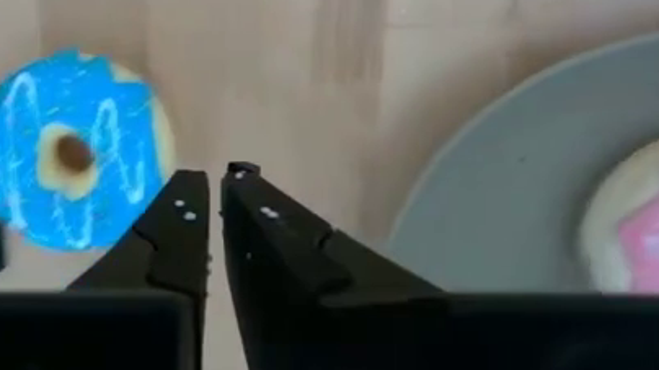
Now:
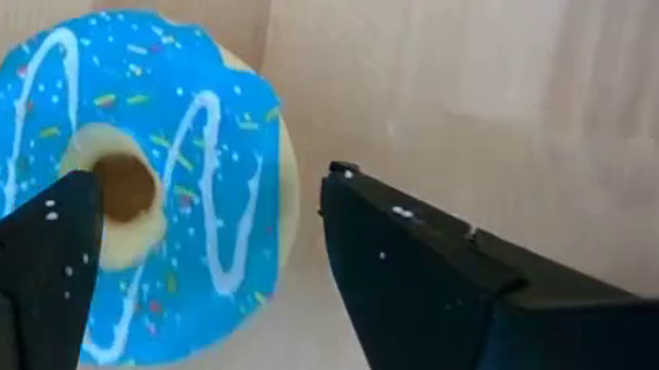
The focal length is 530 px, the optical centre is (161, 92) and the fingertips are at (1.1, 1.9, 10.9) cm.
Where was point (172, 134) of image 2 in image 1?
[93, 124]
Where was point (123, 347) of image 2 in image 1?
[89, 240]
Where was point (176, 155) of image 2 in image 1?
[97, 136]
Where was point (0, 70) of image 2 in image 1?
out of view
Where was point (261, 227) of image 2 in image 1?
[148, 165]
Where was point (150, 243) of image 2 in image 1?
[92, 183]
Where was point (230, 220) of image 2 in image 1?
[132, 165]
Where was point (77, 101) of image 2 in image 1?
[39, 114]
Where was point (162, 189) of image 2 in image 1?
[93, 154]
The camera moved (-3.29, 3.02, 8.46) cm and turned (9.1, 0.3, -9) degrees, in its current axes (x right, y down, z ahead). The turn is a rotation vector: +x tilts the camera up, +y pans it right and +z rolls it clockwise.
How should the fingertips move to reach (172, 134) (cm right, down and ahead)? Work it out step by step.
Same point in image 1: (93, 124)
Lens distortion: small
Without the rotation = (93, 124) rotated by (-9.1, -0.3, 9) degrees = (78, 198)
Disparity in x = 78 - 172 = -94 px
Pixels from centre = 78 - 161 = -83 px
Depth = (focal length * move right - pixels from centre * move ahead) / disparity = (530 * (-3.29) - (-83) * 8.46) / (-94) = (-1743.7 - (-702.18)) / (-94) = -1041.52 / (-94) = 11.1 cm
Right of the camera = (x - centre x) * depth / focal length = (172 - 161) * 11.1 / 530 = 0.2 cm
Down from the camera = (y - centre y) * depth / focal length = (134 - 92) * 11.1 / 530 = 0.9 cm
Offset = (right, down, depth) - fingertips = (0.2, 0.9, 11.1) - (1.1, 1.9, 10.9) = (-0.9, -1.0, 0.2) cm
Would the fingertips close on that exact spot? maybe
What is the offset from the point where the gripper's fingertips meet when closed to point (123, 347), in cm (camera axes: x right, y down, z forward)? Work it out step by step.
Same point in image 1: (89, 240)
Lens distortion: small
Without the rotation = (89, 240) rotated by (-9.1, -0.3, 9) degrees = (51, 321)
Disparity in x = 51 - 123 = -72 px
Pixels from centre = 51 - 161 = -110 px
Depth = (focal length * move right - pixels from centre * move ahead) / disparity = (530 * (-3.29) - (-110) * 8.46) / (-72) = (-1743.7 - (-930.6)) / (-72) = -813.1 / (-72) = 11.3 cm
Right of the camera = (x - centre x) * depth / focal length = (123 - 161) * 11.3 / 530 = -0.8 cm
Down from the camera = (y - centre y) * depth / focal length = (347 - 92) * 11.3 / 530 = 5.4 cm
Offset = (right, down, depth) - fingertips = (-0.8, 5.4, 11.3) - (1.1, 1.9, 10.9) = (-1.9, 3.5, 0.4) cm
Would the fingertips close on that exact spot? no
